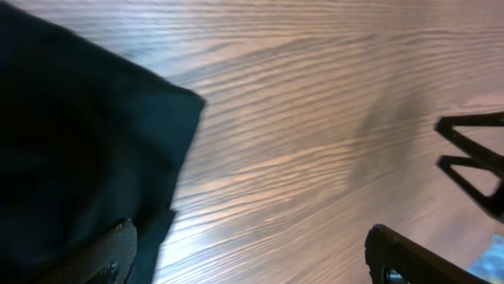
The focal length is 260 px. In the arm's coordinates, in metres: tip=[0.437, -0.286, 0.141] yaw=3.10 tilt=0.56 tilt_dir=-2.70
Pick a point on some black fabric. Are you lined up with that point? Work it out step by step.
Black fabric: at (98, 121)
Where the gripper would land: (170, 150)
Offset right in the image ≈ -0.051 m
Offset up in the image ≈ 0.028 m
Image right, in the arm's axes = (cos(yaw), sin(yaw)) = (cos(3.10), sin(3.10)) = (-0.999, 0.042)
Image up, in the arm's axes = (-sin(yaw), cos(yaw)) = (-0.042, -0.999)
Move = offset right × image right + offset up × image up = -0.051 × (-0.999, 0.042) + 0.028 × (-0.042, -0.999) = (0.050, -0.030) m
New position = tip + move = (0.437, -0.286) + (0.050, -0.030) = (0.487, -0.316) m
Length of the move = √(0.050² + (-0.030)²) = 0.058 m
Lined up (within 0.02 m)? 0.058 ≥ 0.02, so no
